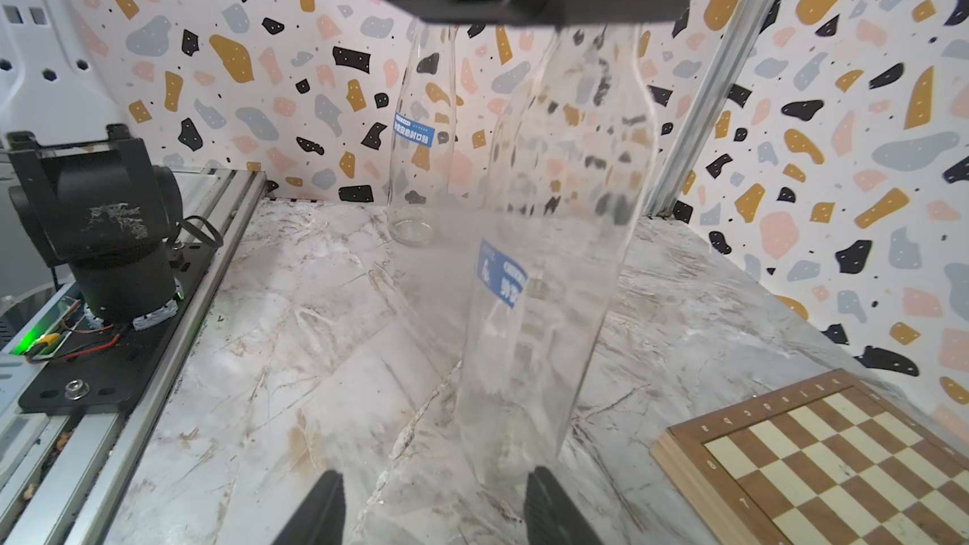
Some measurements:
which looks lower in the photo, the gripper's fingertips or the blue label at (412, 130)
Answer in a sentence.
In the photo, the gripper's fingertips appear lower than the blue label at (412, 130).
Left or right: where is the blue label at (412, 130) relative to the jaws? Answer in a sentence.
Aligning the TCP with the blue label at (412, 130) requires a shift to the left.
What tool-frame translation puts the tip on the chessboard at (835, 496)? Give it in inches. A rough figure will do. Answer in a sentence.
In the end effector's own frame, reaching the chessboard takes a move of 11 inches to the right, 6 inches down and 4 inches forward.
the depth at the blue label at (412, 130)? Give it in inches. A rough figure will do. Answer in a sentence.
Measured from the camera, the blue label at (412, 130) is 16 inches away.
